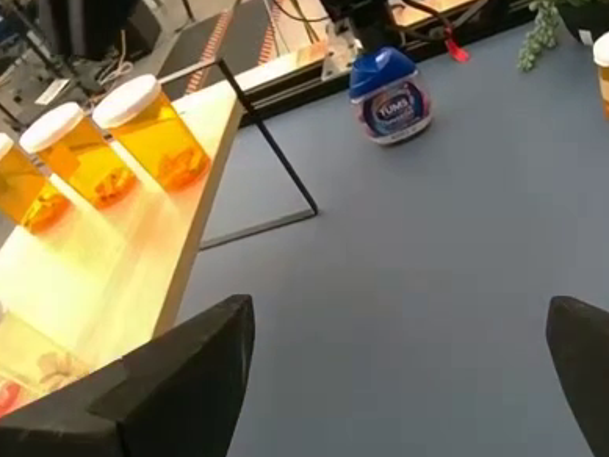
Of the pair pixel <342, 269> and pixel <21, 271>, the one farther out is pixel <342, 269>.
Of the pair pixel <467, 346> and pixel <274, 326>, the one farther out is pixel <274, 326>.
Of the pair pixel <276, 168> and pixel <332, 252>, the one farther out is pixel <276, 168>.
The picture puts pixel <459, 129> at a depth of 0.493 m.
